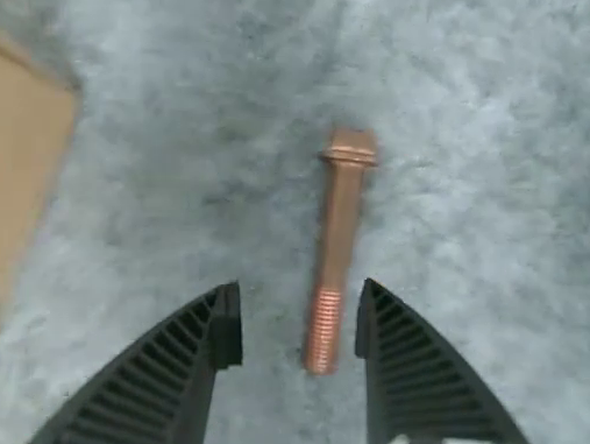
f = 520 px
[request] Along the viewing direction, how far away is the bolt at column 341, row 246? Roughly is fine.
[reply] ~16cm
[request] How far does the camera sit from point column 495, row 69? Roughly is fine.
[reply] ~17cm
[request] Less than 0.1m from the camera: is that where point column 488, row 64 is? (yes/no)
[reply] no
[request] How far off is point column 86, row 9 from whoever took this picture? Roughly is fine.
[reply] ~18cm
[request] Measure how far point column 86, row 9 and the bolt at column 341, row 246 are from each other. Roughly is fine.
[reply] ~12cm
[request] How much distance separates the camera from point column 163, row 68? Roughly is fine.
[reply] ~17cm
